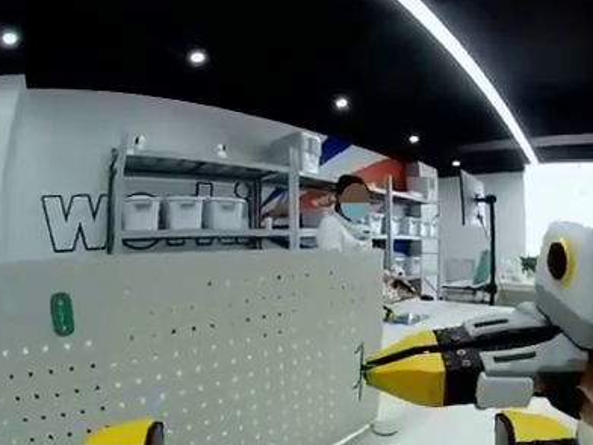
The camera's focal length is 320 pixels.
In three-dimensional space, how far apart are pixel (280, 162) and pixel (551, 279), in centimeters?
315.1 centimeters
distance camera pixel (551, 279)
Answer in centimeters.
14.5 centimeters
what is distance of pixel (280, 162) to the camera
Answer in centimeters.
321.5 centimeters
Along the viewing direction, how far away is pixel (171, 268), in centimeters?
34.1 centimeters
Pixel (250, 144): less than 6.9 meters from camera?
yes
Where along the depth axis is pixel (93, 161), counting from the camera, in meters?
2.256 meters
